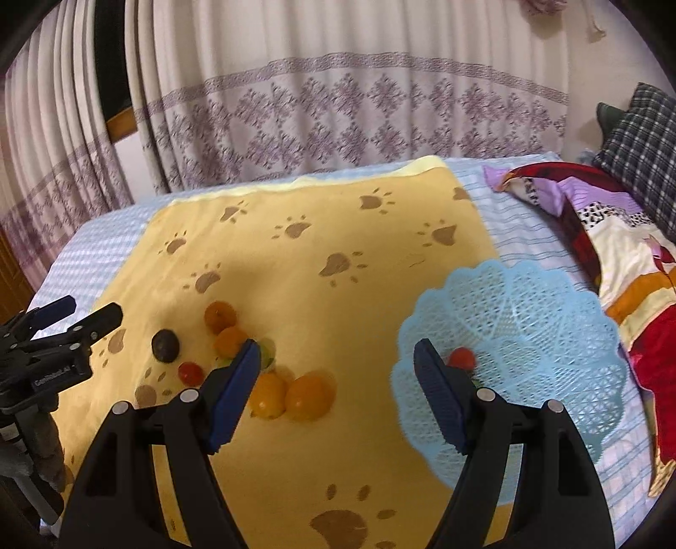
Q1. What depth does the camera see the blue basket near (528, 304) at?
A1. 8.1 inches

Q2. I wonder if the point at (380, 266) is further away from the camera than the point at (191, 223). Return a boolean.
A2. False

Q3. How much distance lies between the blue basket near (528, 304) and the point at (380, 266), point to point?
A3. 7.1 inches

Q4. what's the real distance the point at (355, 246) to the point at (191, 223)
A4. 13.4 inches

